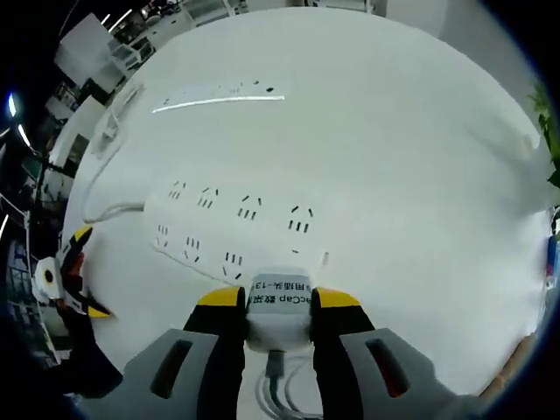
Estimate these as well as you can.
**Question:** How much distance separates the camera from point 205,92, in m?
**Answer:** Depth: 0.254 metres.

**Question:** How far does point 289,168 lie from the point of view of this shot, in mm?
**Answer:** Estimated at 189 millimetres.

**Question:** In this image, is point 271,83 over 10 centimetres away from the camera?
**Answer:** Yes

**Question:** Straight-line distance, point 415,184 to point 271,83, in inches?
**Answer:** They're about 9.3 inches apart.

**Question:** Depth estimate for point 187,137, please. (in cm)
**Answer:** I'd say 23.1 centimetres.

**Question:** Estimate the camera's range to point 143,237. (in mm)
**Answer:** Point 143,237 sits about 218 millimetres away.

